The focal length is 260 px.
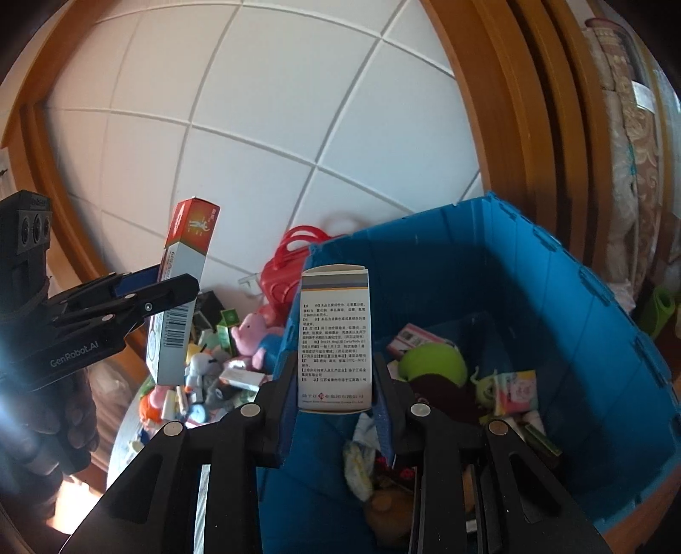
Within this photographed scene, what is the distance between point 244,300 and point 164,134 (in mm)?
666

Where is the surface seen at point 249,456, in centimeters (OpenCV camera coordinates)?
(-2.5, 4.8, 6.4)

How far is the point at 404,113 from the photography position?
0.553 metres

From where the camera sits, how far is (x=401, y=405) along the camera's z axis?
8.3 centimetres

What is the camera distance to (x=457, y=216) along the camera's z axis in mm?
488

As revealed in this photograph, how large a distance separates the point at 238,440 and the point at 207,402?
0.669 m

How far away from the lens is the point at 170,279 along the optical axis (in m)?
0.138

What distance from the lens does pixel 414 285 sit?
579 mm

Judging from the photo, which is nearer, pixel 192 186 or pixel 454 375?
pixel 454 375

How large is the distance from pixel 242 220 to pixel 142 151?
46.8cm

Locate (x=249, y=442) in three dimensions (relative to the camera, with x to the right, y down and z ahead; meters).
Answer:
(-0.026, 0.046, 0.068)

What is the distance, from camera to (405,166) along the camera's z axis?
0.641 meters

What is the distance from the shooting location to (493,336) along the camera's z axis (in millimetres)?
526

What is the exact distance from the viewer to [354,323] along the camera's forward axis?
108mm

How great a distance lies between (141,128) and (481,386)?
1175 millimetres

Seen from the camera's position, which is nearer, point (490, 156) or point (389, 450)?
point (389, 450)

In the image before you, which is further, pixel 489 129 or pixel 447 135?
pixel 447 135

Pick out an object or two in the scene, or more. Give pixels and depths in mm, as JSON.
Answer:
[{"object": "grey-topped white medicine box", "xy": [335, 341], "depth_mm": 107}]
